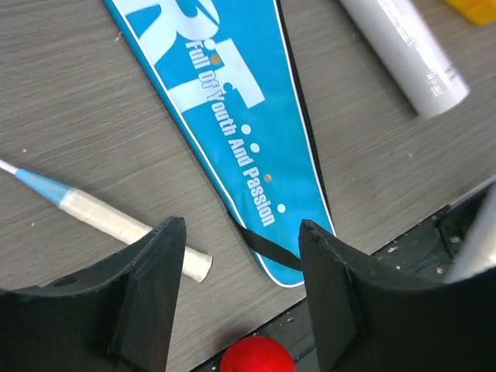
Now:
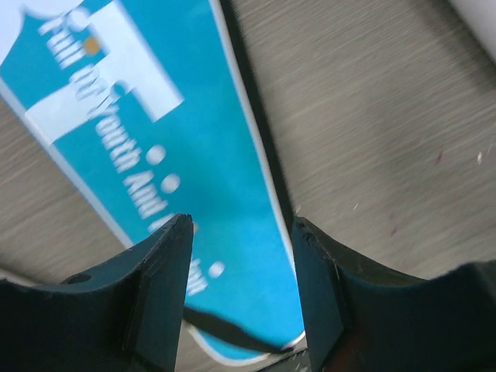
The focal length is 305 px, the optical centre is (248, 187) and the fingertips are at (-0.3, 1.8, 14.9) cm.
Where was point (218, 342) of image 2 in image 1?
[277, 266]
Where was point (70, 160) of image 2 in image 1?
[192, 124]
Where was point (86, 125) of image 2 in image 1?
[205, 104]
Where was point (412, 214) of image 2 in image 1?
[382, 186]
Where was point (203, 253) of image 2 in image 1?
[272, 197]
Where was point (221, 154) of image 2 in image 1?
[283, 134]
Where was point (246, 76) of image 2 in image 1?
[299, 92]
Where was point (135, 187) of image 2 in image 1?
[233, 147]
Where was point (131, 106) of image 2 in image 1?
[233, 98]
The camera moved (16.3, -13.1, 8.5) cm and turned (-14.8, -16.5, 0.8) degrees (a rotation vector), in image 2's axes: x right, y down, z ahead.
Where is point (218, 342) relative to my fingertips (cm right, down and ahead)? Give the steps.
Same point in image 1: (277, 266)
Lens distortion: small
With the camera's turn undone = (277, 266) rotated by (14.8, 16.5, -0.8) degrees = (369, 187)
Shift in y = 187 - 342 = -155 px
Pixels from centre = 187 - 187 = 0 px
Depth = (focal length · move down - pixels from centre · move ahead) / shift = (305 · (-13.1) - 0 · 8.5) / (-155) = (-3995.5 - 0) / (-155) = -3995.5 / (-155) = 25.8 cm
Right of the camera = (x - centre x) · depth / focal length = (218 - 248) · 25.8 / 305 = -2.5 cm
Down from the camera = (y - centre y) · depth / focal length = (342 - 187) · 25.8 / 305 = 13.1 cm
Offset = (right, down, depth) - fingertips = (-2.5, 13.1, 25.8) - (-0.3, 1.8, 14.9) = (-2.2, 11.3, 10.9) cm
Between the fingers? no
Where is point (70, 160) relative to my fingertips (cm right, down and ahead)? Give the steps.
Same point in image 1: (192, 124)
Lens distortion: small
With the camera's turn undone = (192, 124) rotated by (14.8, 16.5, -0.8) degrees = (278, 36)
Shift in x = 278 - 70 = 208 px
Pixels from centre = 278 - 248 = 30 px
Depth = (focal length · move right - pixels from centre · move ahead) / shift = (305 · 16.3 - 30 · 8.5) / 208 = (4971.5 - 255) / 208 = 4716.5 / 208 = 22.7 cm
Right of the camera ≈ -13.4 cm
Down from the camera ≈ -2.1 cm
Offset = (right, down, depth) - fingertips = (-13.4, -2.1, 22.7) - (-0.3, 1.8, 14.9) = (-13.1, -3.9, 7.8) cm
Between the fingers? no
